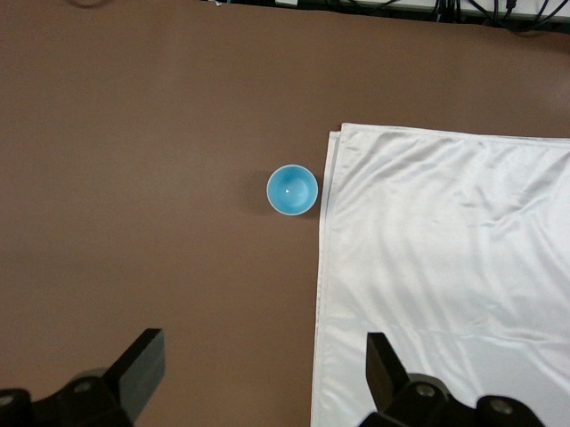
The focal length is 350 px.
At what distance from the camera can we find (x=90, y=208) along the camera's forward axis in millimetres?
615

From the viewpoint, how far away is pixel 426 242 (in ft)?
1.95

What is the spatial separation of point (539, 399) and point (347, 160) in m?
0.53

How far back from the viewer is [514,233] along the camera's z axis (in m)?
0.59

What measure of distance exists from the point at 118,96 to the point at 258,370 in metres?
0.55

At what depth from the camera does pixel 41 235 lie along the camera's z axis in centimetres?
61.8

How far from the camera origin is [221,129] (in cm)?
60.6

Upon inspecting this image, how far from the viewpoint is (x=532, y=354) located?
1.943 feet

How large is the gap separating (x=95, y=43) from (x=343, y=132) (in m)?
0.47

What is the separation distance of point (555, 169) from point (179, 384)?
2.481 feet

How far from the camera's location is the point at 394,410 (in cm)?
9.3

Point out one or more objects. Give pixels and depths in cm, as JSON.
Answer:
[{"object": "cup", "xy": [291, 190], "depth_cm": 59.8}]

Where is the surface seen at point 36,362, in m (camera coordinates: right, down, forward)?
(-0.456, 0.265, 0.623)

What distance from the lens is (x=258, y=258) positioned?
608 millimetres

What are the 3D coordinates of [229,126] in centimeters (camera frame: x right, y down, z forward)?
(-10.3, -15.9, 60.5)
